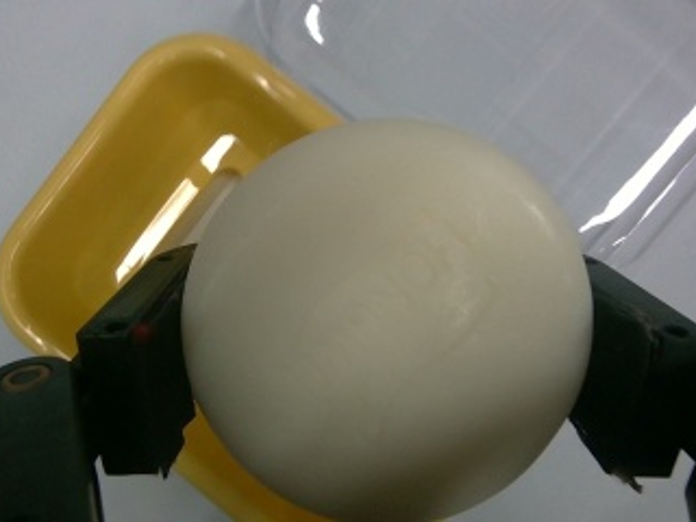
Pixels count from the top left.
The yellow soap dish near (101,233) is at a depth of 5.2 inches.
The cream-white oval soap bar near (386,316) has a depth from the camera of 2.6 inches.
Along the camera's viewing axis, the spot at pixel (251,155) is 5.5 inches out.
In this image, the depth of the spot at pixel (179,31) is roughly 5.9 inches.
